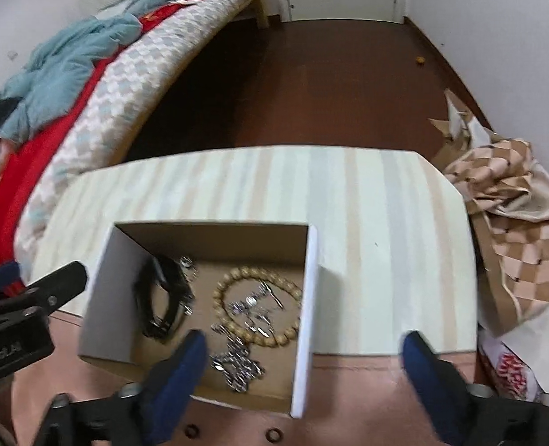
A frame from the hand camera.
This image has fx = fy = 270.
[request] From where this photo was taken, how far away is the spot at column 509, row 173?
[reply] It's 420 mm away.
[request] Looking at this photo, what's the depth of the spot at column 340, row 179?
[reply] Its depth is about 275 mm.
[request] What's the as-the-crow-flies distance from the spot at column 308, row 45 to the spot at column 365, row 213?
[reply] About 1592 mm, straight-line.
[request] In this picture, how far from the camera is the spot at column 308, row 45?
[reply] It's 1411 mm away.
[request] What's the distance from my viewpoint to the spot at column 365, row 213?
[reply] The camera is 250 mm from the spot at column 365, row 213.
